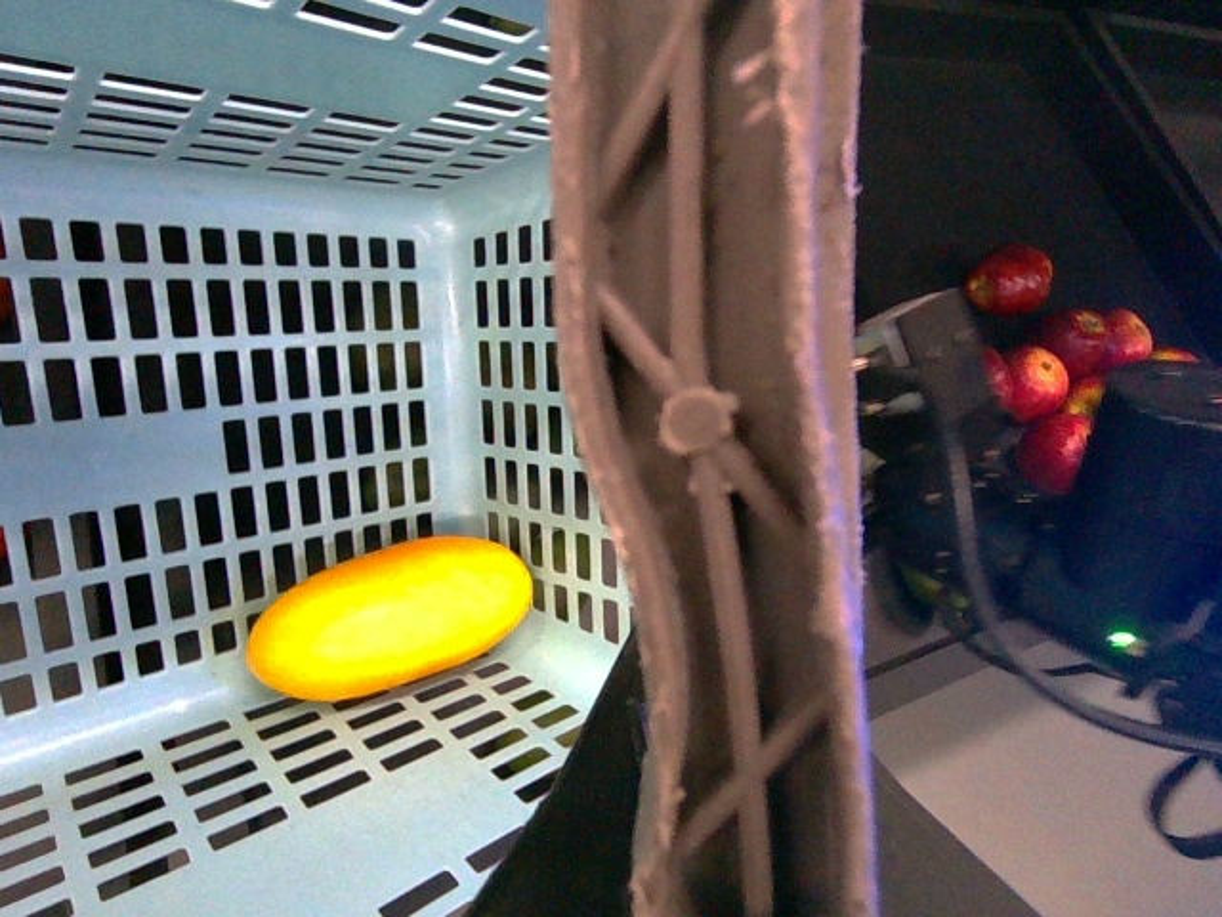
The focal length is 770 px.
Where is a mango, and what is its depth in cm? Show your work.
Position in the image: (392, 616)
Endpoints: (249, 664), (530, 571)
Apparent size = √((530 − 249)² + (664 − 571)²) = 296 px
Actual size ≈ 11.5 cm
Depth = focal length × actual size ÷ apparent size = 770 × 11.5 ÷ 296 = 29.9 cm
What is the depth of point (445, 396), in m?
0.342
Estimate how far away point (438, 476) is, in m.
0.347
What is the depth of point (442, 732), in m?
0.284
